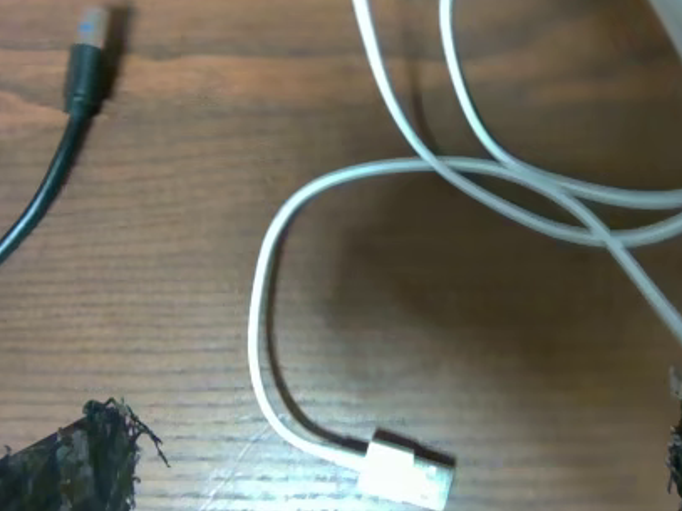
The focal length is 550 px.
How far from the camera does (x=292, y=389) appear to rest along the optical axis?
16.8 centimetres

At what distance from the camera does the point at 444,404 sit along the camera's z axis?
0.519 feet

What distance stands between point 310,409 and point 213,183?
7.8 centimetres

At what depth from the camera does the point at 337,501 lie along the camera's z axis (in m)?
0.162

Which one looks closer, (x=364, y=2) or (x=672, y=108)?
(x=672, y=108)

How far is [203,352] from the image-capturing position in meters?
0.174

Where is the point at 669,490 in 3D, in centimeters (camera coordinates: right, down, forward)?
(9.3, 6.6, 14.4)

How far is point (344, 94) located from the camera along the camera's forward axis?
17.3cm

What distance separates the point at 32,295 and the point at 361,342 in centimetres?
11.0

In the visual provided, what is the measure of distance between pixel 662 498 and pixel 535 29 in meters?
0.143

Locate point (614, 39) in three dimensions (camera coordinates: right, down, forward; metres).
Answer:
(0.083, -0.066, 0.158)

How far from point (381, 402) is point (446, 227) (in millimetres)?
56

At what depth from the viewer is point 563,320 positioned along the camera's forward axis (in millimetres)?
154

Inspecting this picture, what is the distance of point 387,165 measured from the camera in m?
0.167

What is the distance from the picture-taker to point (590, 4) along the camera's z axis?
0.160 m

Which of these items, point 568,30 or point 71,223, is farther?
point 71,223

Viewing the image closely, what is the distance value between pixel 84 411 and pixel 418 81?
0.487 feet

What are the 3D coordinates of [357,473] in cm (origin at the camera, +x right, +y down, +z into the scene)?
(0.5, 6.5, 16.1)

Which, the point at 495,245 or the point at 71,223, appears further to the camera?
the point at 71,223

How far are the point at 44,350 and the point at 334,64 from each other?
13.2 centimetres

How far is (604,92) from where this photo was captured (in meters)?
0.157
